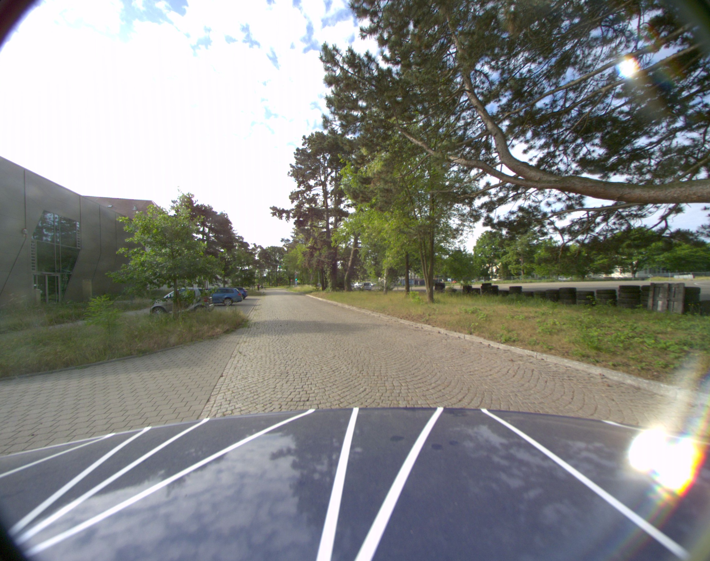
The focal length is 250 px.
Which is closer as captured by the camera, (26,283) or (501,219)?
(501,219)

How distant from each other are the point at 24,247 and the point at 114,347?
2095 centimetres

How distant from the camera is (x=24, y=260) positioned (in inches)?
684

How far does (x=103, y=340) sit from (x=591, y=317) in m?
13.6

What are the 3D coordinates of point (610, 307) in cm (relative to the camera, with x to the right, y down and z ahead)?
(1062, 101, 1041)

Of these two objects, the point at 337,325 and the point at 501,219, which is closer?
the point at 337,325

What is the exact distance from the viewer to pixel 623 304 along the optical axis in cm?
1007

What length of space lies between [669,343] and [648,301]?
19.1 ft

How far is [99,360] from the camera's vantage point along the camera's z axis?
552cm

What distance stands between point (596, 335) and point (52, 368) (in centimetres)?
1175

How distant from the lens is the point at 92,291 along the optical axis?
1873 centimetres

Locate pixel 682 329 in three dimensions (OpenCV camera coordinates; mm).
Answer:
(7797, 1113, 5965)

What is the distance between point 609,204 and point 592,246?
443 centimetres

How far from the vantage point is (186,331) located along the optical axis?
7258 millimetres

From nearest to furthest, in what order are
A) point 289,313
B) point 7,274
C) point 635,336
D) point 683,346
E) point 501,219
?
point 683,346 → point 635,336 → point 501,219 → point 289,313 → point 7,274

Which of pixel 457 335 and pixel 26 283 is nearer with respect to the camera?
pixel 457 335

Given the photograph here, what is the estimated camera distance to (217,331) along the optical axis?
28.0 ft

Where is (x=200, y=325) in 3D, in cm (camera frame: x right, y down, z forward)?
(-552, 150, 882)

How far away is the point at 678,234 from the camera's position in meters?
8.39

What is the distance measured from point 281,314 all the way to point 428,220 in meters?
9.47

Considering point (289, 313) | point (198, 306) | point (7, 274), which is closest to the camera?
point (198, 306)

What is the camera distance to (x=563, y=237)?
10174 millimetres

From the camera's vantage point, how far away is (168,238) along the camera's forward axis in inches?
380
